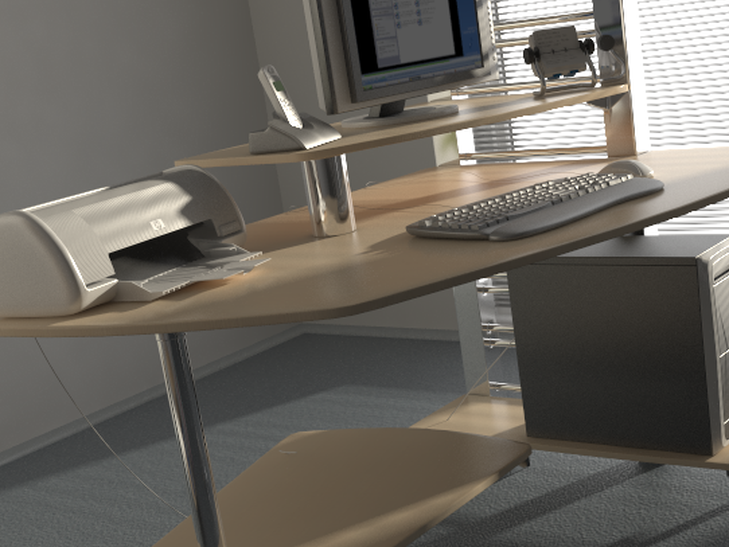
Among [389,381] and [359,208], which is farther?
[389,381]

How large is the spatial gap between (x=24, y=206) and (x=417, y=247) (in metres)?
2.02

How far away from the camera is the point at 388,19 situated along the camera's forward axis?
233 centimetres

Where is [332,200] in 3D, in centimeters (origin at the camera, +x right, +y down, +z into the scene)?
(-6, -13, 212)

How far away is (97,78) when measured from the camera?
3.81m

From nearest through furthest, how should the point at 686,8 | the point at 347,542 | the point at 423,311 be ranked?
the point at 347,542
the point at 686,8
the point at 423,311

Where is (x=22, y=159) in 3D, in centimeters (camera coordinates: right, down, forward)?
(-101, -34, 360)

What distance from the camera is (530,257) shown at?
174 centimetres

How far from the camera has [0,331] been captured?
179 centimetres

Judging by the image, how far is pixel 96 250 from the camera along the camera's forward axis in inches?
71.0

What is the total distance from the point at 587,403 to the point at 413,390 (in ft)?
3.64

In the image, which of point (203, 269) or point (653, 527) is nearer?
point (203, 269)

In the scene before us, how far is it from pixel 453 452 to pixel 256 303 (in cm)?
72

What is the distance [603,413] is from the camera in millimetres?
2540

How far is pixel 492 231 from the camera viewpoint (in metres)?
1.87

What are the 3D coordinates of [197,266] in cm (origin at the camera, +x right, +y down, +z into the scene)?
(-27, -1, 198)

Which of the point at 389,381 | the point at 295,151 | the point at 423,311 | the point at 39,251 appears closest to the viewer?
the point at 39,251

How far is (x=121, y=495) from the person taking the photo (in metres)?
3.12

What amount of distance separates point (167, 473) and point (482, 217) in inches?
62.4

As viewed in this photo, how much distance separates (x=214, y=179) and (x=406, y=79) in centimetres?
49

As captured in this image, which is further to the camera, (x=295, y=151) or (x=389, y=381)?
(x=389, y=381)

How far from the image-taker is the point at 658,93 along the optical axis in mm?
3644

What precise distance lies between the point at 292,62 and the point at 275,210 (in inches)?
21.5
